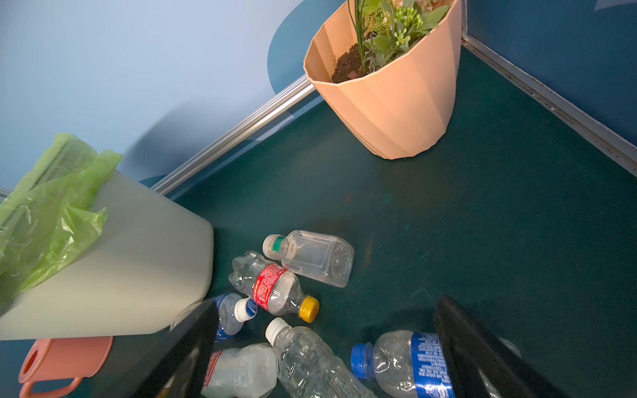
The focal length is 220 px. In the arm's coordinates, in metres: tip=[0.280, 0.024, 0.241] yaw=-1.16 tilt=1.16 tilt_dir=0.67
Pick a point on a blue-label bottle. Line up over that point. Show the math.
Blue-label bottle: at (407, 364)
Where the gripper would land: (410, 335)
Error right in the picture ≈ -0.006 m
Error up in the picture ≈ -0.023 m
Picture right, in the arm's axes = (cos(yaw), sin(yaw)) = (cos(-1.16), sin(-1.16)) = (0.399, -0.917)
Picture up, in the arm's axes = (-sin(yaw), cos(yaw)) = (0.917, 0.399)
Move = error right × picture right + error up × picture up = -0.006 × (0.399, -0.917) + (-0.023) × (0.917, 0.399) = (-0.023, -0.004) m
Goal = tip + move = (0.280, 0.024) + (-0.023, -0.004) = (0.257, 0.020) m
Distance to move = √((-0.023)² + (-0.004)²) = 0.023 m
Lined up to begin with (within 0.02 m)? 0.023 ≥ 0.02, so no
